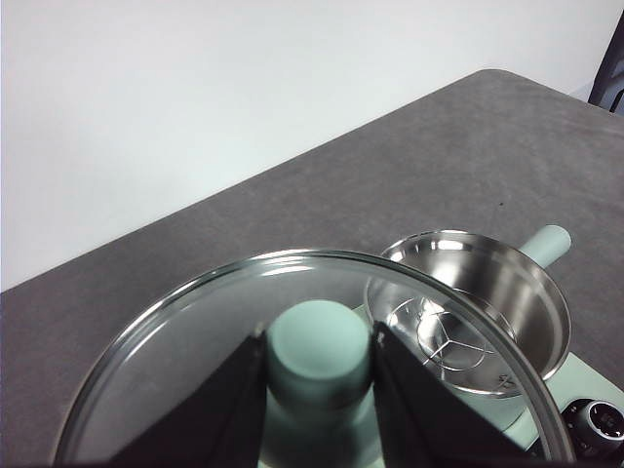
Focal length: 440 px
Question: Checking: how far is the spot at [294, 412] from my camera right now?
Answer: 115 mm

Question: What's the length of the vector from the spot at [582, 305] to the spot at [60, 436]?
Answer: 541 mm

Question: Is the spot at [582, 305] or is the spot at [481, 298] the farther one from the camera?
Answer: the spot at [582, 305]

Question: Which of the spot at [8, 74] or the spot at [60, 436] is the shorter distance from the camera?
Answer: the spot at [60, 436]

Question: How far off is the spot at [291, 88] from whoever took this picture?
Answer: 649 mm

Question: What's the as-the-crow-flies distance from the spot at [294, 412] to the spot at [480, 183]?
Answer: 627 mm

Question: How far from the spot at [481, 298] is the spot at [8, 74]?
Answer: 487 mm

